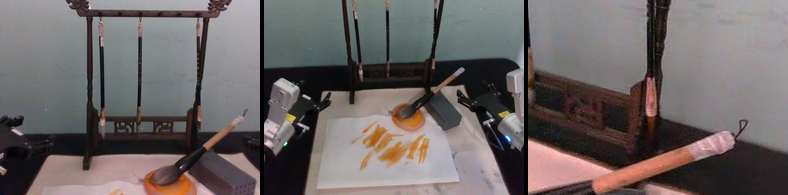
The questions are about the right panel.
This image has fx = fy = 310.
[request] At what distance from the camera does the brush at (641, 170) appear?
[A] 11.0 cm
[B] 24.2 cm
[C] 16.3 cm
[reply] B
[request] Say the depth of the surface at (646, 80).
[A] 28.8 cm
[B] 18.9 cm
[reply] A
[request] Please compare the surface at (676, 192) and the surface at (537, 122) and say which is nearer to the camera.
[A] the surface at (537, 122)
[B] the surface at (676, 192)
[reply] B
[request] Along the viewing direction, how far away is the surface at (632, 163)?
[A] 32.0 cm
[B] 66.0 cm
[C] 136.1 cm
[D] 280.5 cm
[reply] A
